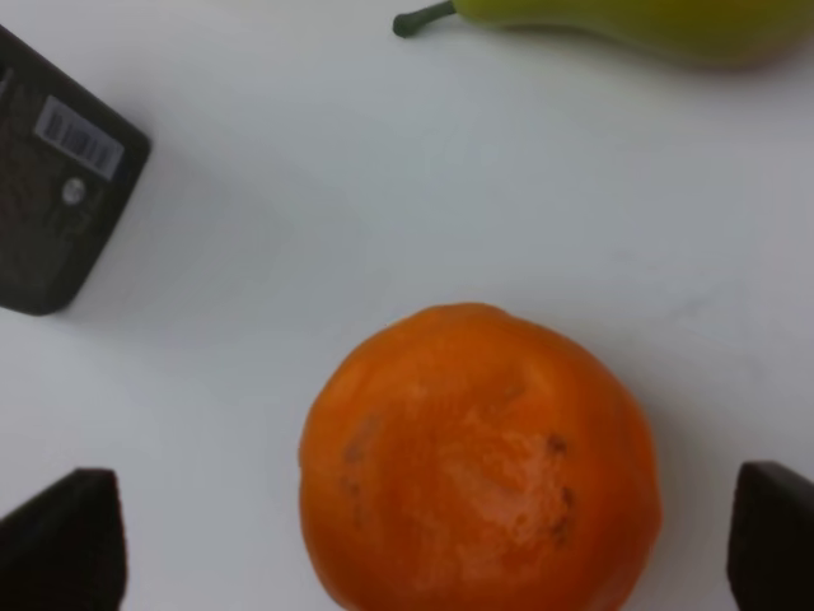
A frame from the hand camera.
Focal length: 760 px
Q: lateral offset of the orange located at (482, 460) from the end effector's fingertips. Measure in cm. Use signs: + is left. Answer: -0.9
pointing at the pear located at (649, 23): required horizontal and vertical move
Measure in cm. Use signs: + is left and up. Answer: -4.6, 6.8
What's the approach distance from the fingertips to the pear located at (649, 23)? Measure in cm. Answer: 7.3
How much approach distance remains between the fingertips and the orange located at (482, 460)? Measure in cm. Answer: 1.7
